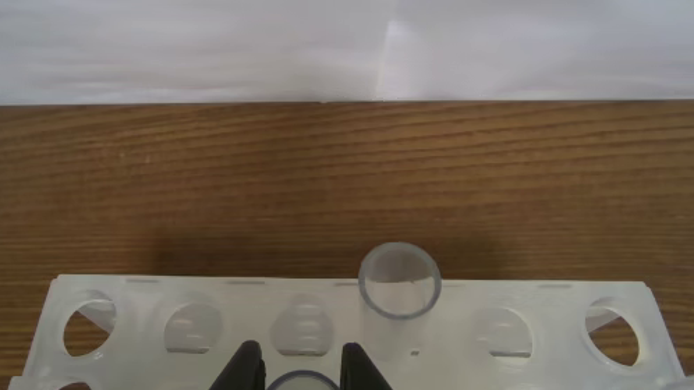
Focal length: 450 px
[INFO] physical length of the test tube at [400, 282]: 35 millimetres.
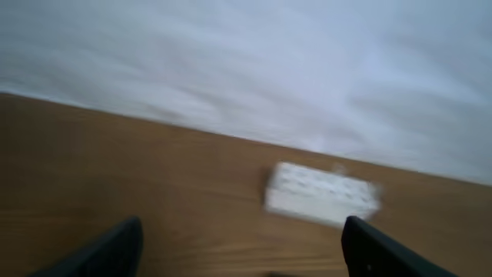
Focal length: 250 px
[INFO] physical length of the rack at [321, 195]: 207 millimetres.
